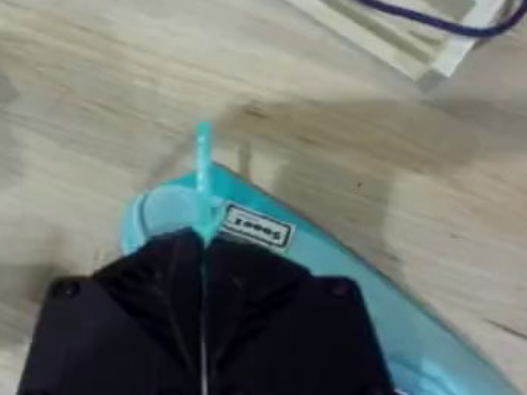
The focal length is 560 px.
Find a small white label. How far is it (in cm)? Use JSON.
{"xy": [248, 223], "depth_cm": 26.1}
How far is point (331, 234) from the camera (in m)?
0.30
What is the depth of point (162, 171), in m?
0.31
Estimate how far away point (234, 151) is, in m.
0.30
